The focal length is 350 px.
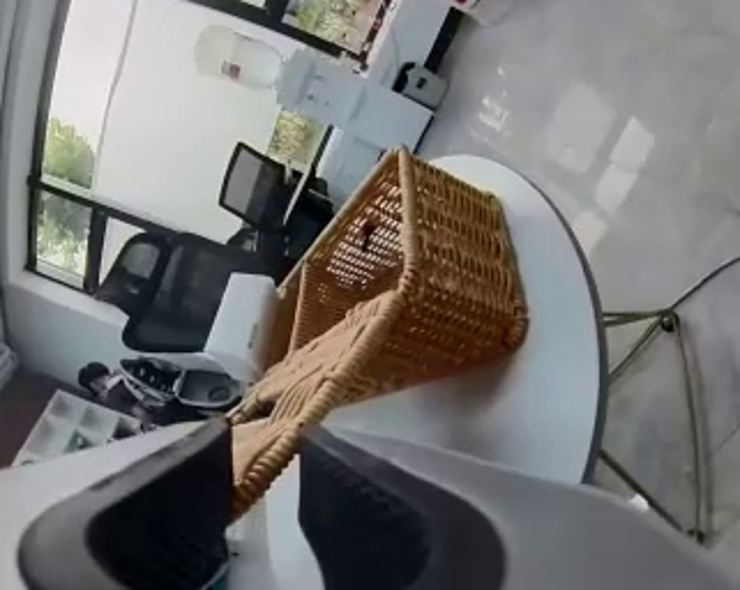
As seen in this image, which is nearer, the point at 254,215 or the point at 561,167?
the point at 561,167

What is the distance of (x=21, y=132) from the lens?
152.1 cm

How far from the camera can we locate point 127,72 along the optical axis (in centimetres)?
172.2

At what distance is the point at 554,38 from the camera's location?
43.84 inches

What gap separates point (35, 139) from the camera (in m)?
1.709

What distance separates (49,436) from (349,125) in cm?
351.3

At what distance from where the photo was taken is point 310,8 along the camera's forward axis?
1.800m

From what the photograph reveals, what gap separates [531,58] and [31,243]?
387.7 cm

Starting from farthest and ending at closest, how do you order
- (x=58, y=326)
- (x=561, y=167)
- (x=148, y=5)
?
(x=58, y=326) → (x=148, y=5) → (x=561, y=167)

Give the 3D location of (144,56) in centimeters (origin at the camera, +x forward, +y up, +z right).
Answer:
(169.6, 165.3, -145.4)

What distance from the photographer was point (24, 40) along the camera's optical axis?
112.8 centimetres

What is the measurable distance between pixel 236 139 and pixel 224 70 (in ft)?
2.432

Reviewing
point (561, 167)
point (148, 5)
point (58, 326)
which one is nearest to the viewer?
point (561, 167)

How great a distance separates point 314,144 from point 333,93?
0.750 metres

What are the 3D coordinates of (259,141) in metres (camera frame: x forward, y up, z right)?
(2.235, 1.099, -0.748)

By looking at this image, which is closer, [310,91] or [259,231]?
[310,91]

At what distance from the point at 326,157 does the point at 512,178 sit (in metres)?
2.104

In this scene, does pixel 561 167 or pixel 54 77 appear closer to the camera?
pixel 561 167

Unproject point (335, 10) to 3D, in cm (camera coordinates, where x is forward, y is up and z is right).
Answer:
(184.4, 182.9, -11.3)

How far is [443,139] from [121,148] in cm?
225.8

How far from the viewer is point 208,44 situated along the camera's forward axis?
136.5 centimetres

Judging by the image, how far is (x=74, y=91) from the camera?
1663mm

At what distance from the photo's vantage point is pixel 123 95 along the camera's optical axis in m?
1.798
